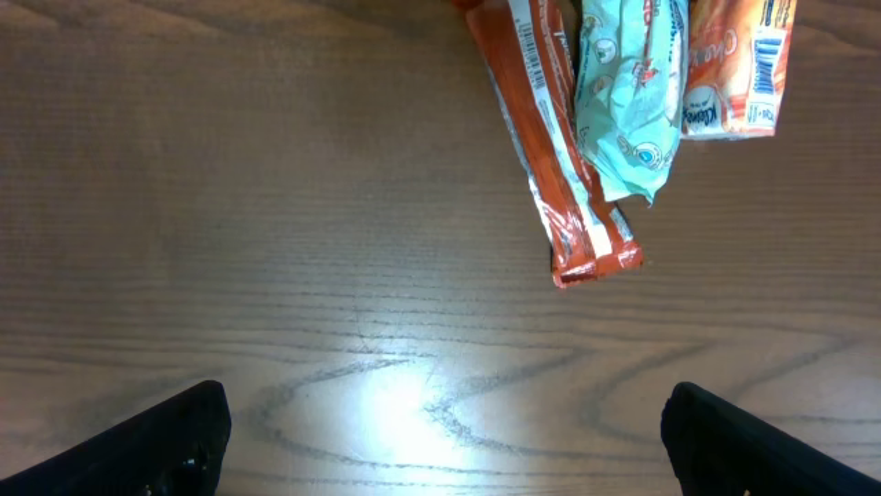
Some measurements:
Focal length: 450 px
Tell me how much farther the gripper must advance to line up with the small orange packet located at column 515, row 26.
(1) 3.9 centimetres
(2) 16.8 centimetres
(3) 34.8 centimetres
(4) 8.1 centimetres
2
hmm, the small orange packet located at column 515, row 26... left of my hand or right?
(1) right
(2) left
1
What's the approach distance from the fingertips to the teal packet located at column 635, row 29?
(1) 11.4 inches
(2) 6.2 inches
2
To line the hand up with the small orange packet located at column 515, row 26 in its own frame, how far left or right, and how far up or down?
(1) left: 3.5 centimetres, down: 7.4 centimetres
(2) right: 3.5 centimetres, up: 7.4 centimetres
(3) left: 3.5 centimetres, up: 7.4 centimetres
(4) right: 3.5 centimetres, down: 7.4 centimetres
2
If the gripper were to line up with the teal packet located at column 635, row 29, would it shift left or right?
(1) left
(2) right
2
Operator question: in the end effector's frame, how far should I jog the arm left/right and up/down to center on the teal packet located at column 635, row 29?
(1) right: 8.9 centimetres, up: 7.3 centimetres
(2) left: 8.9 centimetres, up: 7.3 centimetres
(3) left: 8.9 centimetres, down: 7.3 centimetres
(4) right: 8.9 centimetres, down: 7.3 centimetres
1
